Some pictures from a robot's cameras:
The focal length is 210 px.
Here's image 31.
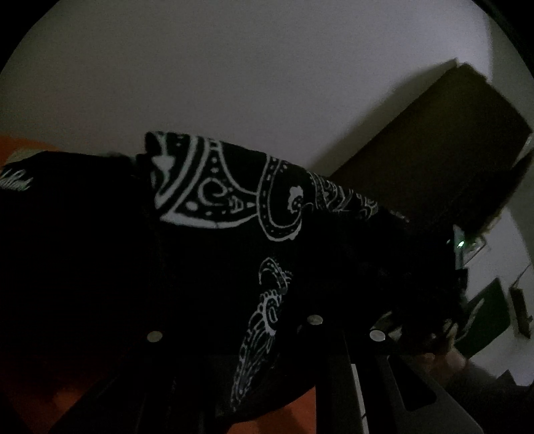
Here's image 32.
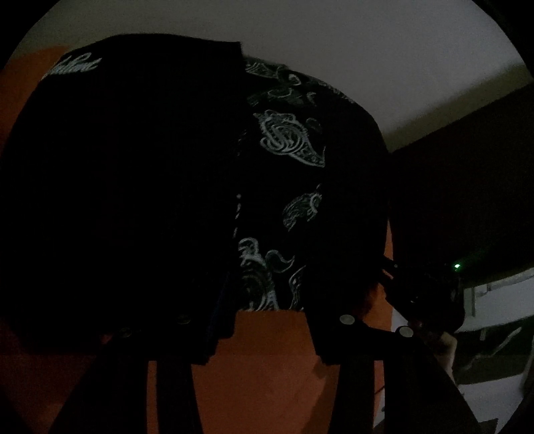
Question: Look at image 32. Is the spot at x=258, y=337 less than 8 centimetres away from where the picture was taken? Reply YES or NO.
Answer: NO

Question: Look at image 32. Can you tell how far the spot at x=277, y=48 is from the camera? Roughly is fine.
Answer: That's 35 centimetres.

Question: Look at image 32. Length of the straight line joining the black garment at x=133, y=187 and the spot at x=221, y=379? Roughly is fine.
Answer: Around 19 centimetres, point to point.

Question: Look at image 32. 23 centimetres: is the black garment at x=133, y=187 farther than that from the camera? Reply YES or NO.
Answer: NO

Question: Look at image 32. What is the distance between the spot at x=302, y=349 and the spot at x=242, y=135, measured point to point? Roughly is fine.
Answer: It's about 25 centimetres.

